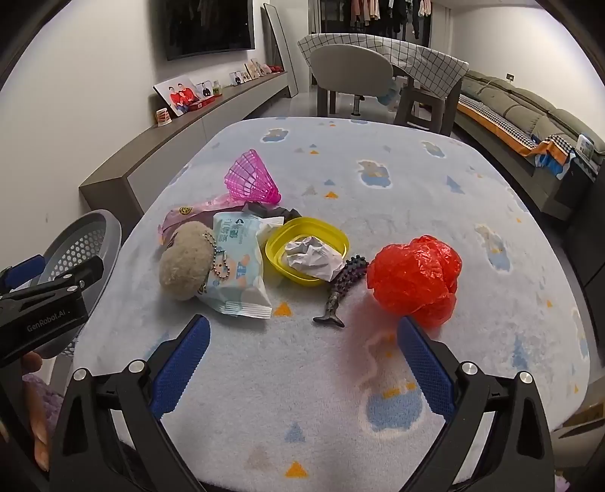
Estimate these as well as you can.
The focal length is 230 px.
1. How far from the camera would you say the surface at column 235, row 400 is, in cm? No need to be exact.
about 15 centimetres
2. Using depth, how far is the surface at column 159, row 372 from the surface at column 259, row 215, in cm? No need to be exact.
about 20 centimetres
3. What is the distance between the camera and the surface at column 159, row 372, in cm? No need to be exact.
about 6 centimetres
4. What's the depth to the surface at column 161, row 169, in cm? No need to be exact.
about 69 centimetres
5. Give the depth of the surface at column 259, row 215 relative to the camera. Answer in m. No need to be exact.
about 0.24 metres
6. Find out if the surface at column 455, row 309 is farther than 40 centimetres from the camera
no
